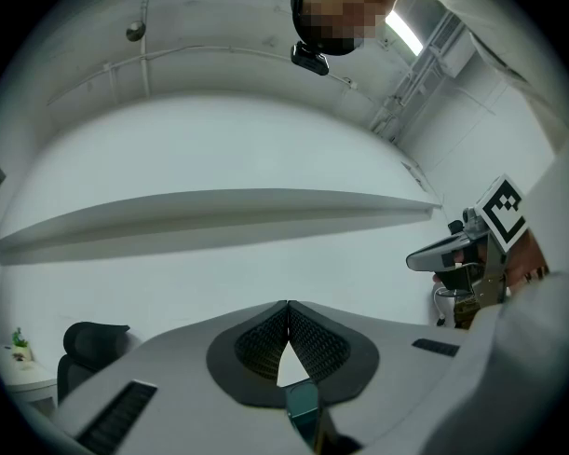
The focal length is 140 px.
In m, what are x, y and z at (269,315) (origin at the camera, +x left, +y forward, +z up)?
(0.010, 0.085, -0.059)

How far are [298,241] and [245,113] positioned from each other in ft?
3.19

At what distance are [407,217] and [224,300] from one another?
1.69m

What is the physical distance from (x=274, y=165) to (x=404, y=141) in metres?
3.58

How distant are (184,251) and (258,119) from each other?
0.92 meters

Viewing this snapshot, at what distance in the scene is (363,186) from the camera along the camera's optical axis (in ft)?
2.57

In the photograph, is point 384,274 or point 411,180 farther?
point 411,180

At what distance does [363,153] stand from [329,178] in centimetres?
79.8

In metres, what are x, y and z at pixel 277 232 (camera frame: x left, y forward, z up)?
(0.030, 0.646, -0.024)

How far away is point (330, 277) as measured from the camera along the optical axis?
0.61 meters

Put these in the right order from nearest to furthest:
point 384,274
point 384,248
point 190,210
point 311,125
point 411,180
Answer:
point 190,210 < point 384,274 < point 384,248 < point 311,125 < point 411,180

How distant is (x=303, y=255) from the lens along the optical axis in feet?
2.04

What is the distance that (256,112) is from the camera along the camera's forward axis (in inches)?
35.03

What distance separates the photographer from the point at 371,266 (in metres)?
0.71

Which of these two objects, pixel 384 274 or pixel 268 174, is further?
pixel 384 274

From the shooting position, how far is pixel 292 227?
683 millimetres

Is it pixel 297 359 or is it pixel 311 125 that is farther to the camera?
pixel 311 125

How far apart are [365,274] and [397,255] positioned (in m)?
0.41

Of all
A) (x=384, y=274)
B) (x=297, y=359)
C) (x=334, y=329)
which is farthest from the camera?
(x=384, y=274)

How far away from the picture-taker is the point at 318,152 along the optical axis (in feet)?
2.65

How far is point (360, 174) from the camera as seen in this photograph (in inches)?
33.73

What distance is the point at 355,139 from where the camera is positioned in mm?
1279

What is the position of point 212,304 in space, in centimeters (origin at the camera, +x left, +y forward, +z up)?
(25.7, 43.4, -27.3)
